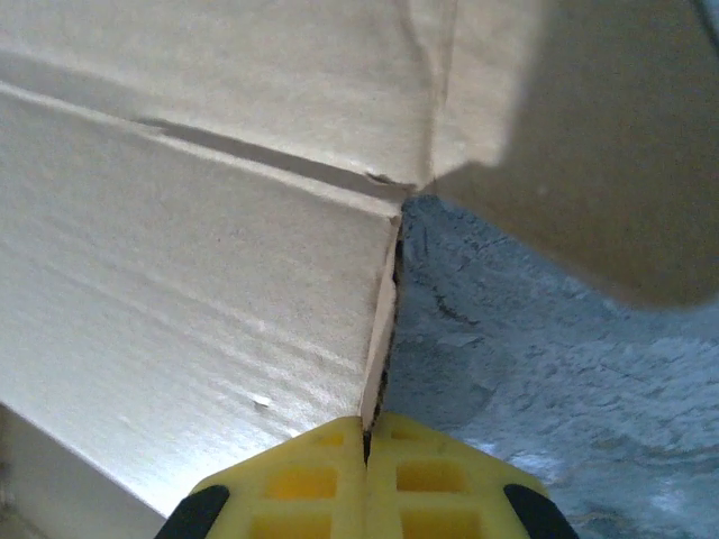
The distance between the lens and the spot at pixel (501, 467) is 2.7 in.
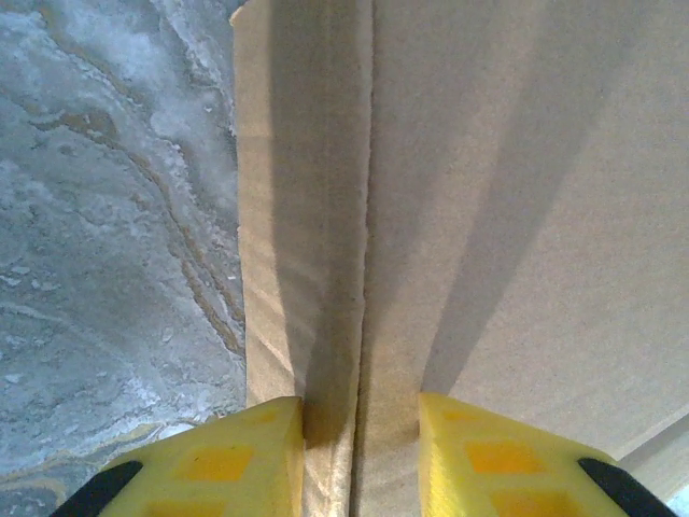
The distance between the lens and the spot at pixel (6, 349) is 3.7 in.
